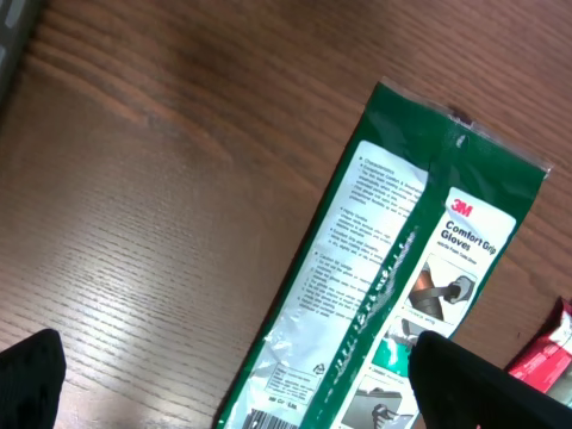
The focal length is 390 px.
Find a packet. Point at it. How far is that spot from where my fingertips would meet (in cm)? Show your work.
Where the fingertips would meet: at (230, 352), depth ≈ 9.5 cm
Packet: at (428, 198), depth ≈ 25.4 cm
Forward = object depth − fingertip depth = 25.4 − 9.5 = 15.9 cm
Right of the fingertips ≈ 12.9 cm
Down from the fingertips ≈ -4.5 cm
Distance = √(forward² + right² + down²) = √(15.9² + 12.9² + (-4.5)²) = 21.0 cm
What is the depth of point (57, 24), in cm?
23.0
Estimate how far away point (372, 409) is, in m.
0.27
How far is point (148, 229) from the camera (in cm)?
25.2
